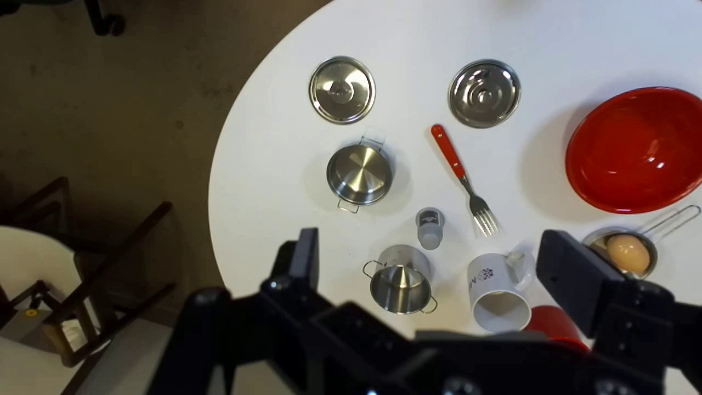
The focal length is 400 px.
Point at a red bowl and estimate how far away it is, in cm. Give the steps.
Location: (620, 159)
Edges: (633, 90), (633, 213)
Size in pixels = 213 - 90 = 123 px
Actual size ~ 16.3 cm
Distance = focal length * actual size / size in pixels = 400 * 16.3 / 123 = 53.0 cm
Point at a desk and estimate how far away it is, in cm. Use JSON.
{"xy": [262, 164], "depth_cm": 67.6}
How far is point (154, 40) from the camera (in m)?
1.550
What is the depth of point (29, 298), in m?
1.540
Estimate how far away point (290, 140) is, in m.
0.647
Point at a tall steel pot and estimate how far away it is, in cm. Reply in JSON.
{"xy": [403, 275], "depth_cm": 63.9}
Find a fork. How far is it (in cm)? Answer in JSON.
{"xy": [459, 168], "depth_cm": 58.3}
